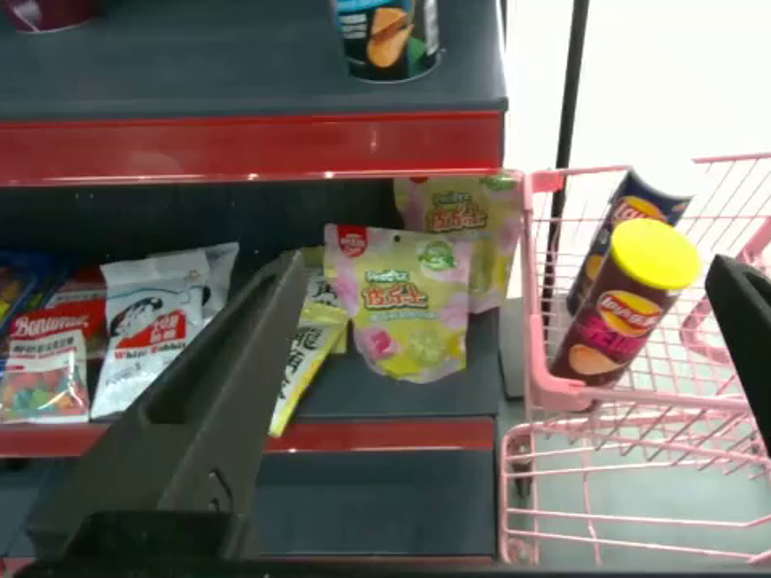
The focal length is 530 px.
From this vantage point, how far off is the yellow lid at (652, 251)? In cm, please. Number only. 39.4
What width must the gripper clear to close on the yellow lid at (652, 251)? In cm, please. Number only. 6.7
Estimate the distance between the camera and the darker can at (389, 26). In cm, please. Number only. 31.5
